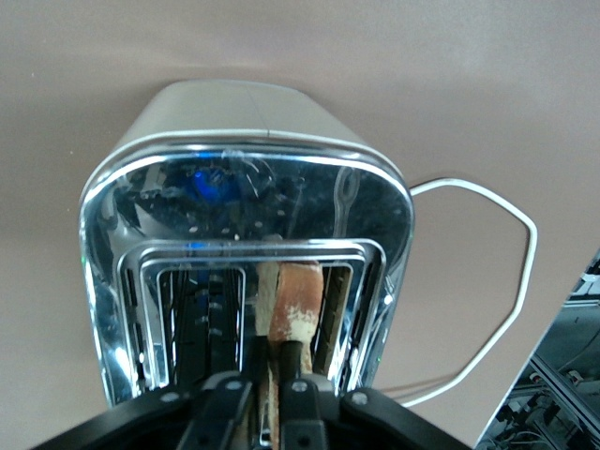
In camera coordinates, the bread located at 298,303 has a depth of 6.1 inches.
In camera coordinates, the spot at 237,383 has a depth of 4.6 inches.
In camera coordinates, the spot at 427,20 has a depth of 11.8 inches.
In camera coordinates, the spot at 321,198 has a depth of 6.0 inches.
In camera coordinates, the spot at 201,356 has a depth of 7.2 inches.
In camera coordinates, the spot at 189,22 has a depth of 10.4 inches.
From the lens, the spot at 396,20 is about 11.6 inches away.
